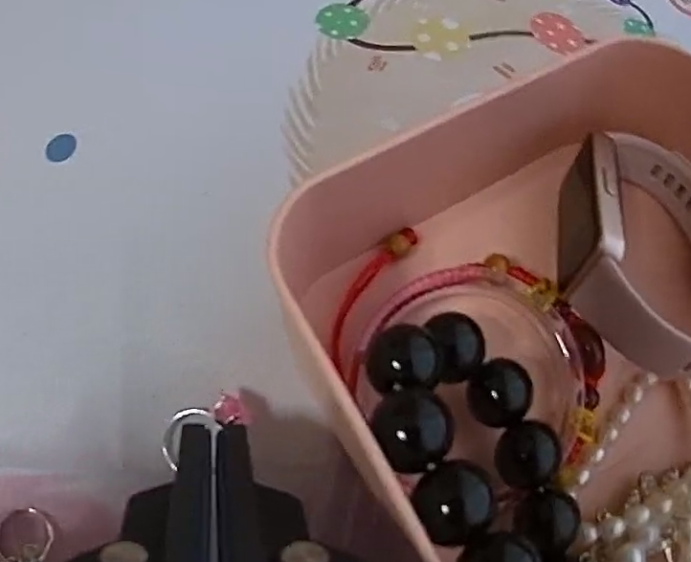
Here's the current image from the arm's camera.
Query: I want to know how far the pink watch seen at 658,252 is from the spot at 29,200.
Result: 0.185 metres
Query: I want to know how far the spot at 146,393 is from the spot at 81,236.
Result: 0.050 metres
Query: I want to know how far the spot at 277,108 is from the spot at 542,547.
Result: 0.135 metres
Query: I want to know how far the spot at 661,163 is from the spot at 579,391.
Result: 0.071 metres
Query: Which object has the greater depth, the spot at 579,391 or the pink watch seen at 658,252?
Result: the pink watch seen at 658,252
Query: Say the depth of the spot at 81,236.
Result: 0.150 metres
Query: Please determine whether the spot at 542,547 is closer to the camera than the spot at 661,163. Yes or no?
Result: yes
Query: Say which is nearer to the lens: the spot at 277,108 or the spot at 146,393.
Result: the spot at 146,393
